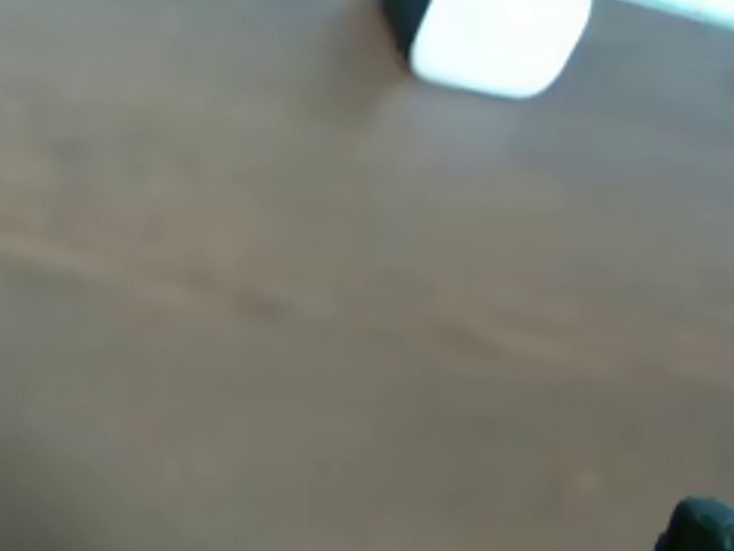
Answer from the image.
Depth comparison between the point at (x=68, y=342) and the point at (x=522, y=290): which is farther? The point at (x=522, y=290), it's more distant.
Is the point at (x=385, y=22) less than 27 centimeters from the camera? Yes or no? No
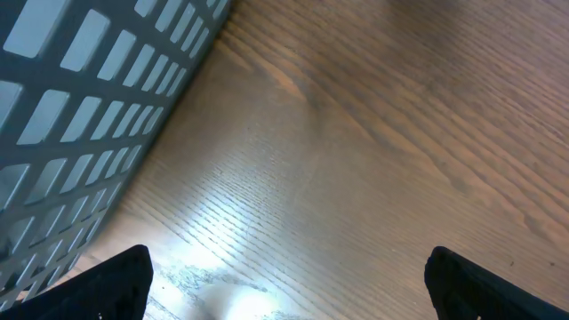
Depth comparison between the point at (x=27, y=15) and the point at (x=114, y=209): which is farther? The point at (x=114, y=209), it's more distant.
Is the point at (x=536, y=272) less than 12 centimeters from the camera? Yes or no? No
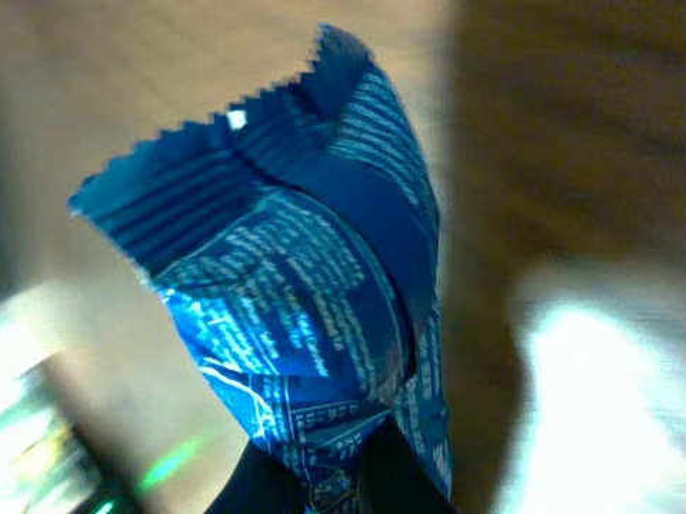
Depth comparison between the point at (x=305, y=219) and the point at (x=430, y=107): which is farther? The point at (x=430, y=107), it's more distant.
Is the point at (x=468, y=34) less than 4 centimeters from the camera? Yes or no? No
